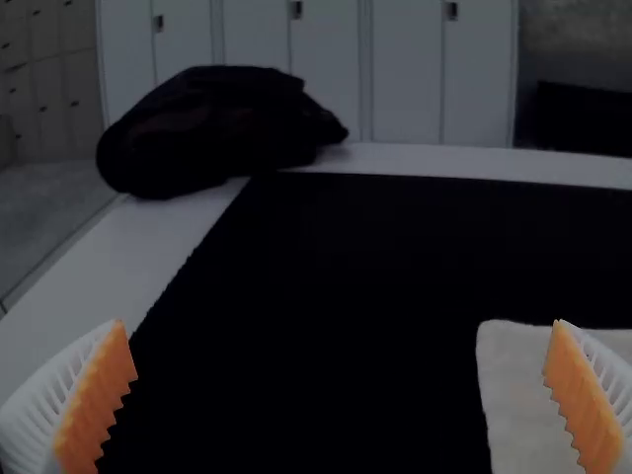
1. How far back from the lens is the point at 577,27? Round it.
3.2 metres
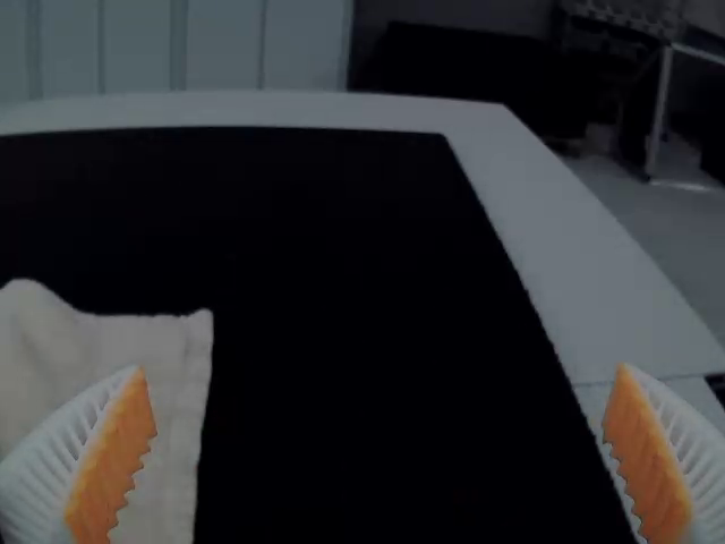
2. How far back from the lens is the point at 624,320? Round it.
0.5 metres
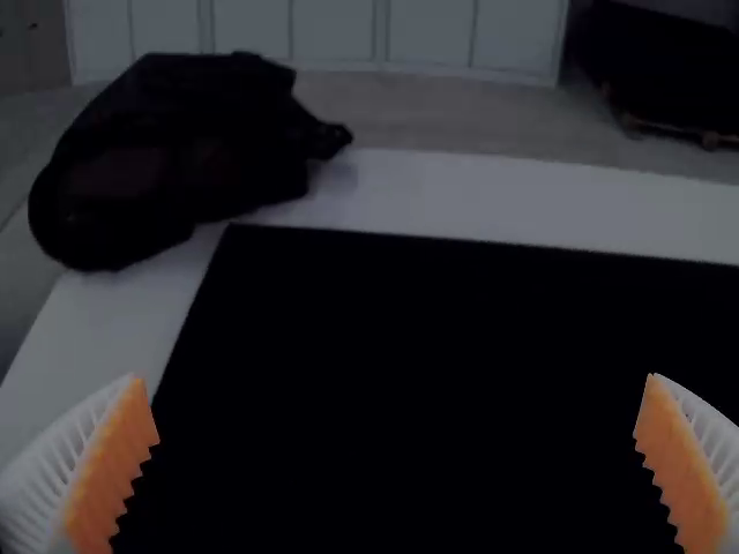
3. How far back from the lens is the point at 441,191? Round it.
0.9 metres
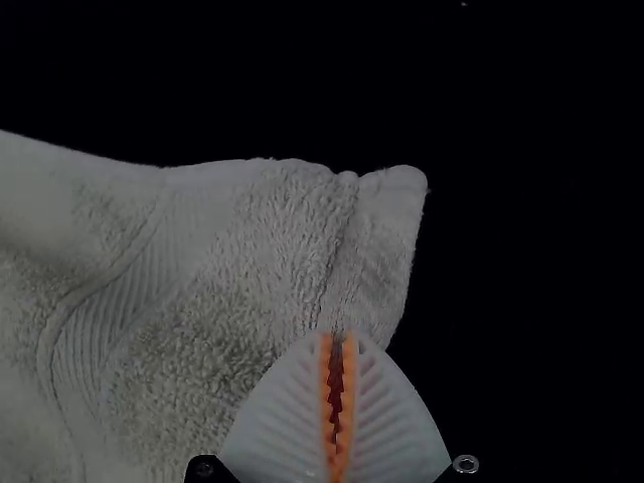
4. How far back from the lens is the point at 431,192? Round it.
0.2 metres
